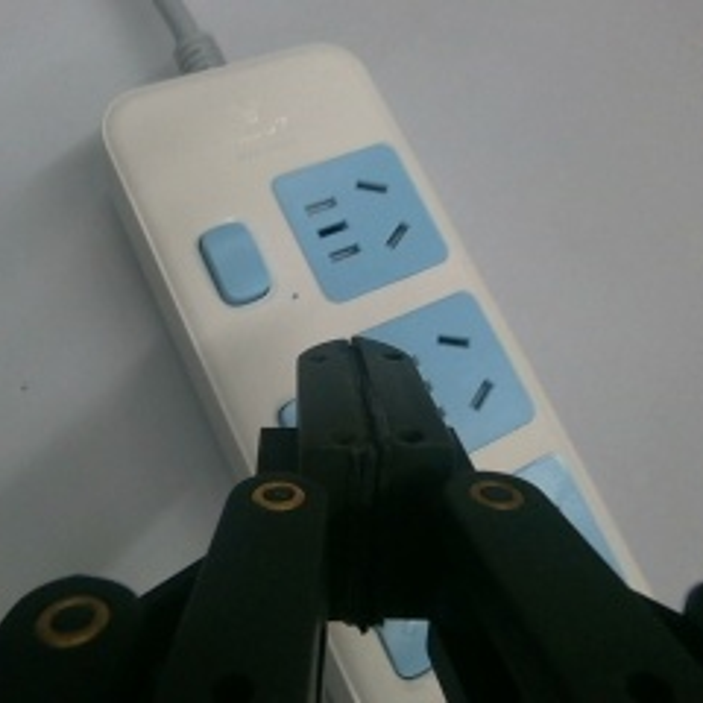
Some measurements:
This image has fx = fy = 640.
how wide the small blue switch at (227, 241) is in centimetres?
1.1cm
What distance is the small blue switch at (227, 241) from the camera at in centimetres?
14.4cm
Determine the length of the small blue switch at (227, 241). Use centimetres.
1.8cm
